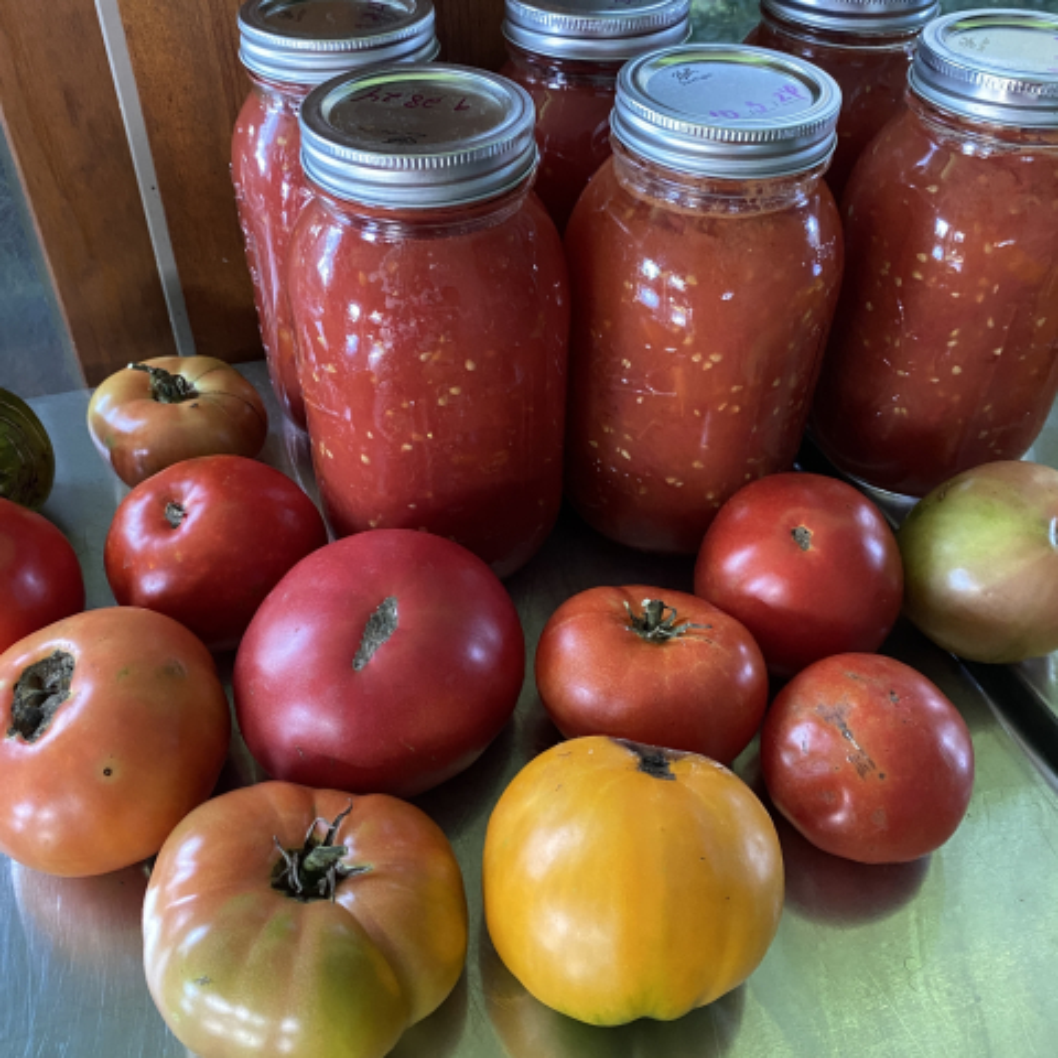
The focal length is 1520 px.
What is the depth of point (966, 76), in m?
0.507
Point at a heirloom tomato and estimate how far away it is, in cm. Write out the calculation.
Location: (629, 880)
Endpoints: (486, 854), (781, 909)
Size in pixels = sqrt((781 - 486)^2 + (909 - 854)^2) = 300 px
True size ≈ 8.4 cm
Depth = focal length * true size / size in pixels = 1520 * 8.4 / 300 = 42.6 cm
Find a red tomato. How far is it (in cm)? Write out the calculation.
Location: (380, 664)
Endpoints: (243, 732), (510, 600)
Size in pixels = sqrt((510 - 243)^2 + (732 - 600)^2) = 298 px
True size ≈ 9.3 cm
Depth = focal length * true size / size in pixels = 1520 * 9.3 / 298 = 47.4 cm
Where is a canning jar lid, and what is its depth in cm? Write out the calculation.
Location: (417, 135)
Endpoints: (303, 137), (532, 133)
Size in pixels = sqrt((532 - 303)^2 + (137 - 133)^2) = 229 px
True size ≈ 7.3 cm
Depth = focal length * true size / size in pixels = 1520 * 7.3 / 229 = 48.5 cm
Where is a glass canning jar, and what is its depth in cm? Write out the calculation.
Location: (699, 287)
Endpoints: (651, 547), (743, 49)
Size in pixels = sqrt((743 - 651)^2 + (547 - 49)^2) = 506 px
True size ≈ 17.4 cm
Depth = focal length * true size / size in pixels = 1520 * 17.4 / 506 = 52.3 cm
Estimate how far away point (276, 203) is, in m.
0.571
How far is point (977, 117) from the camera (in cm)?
51.1
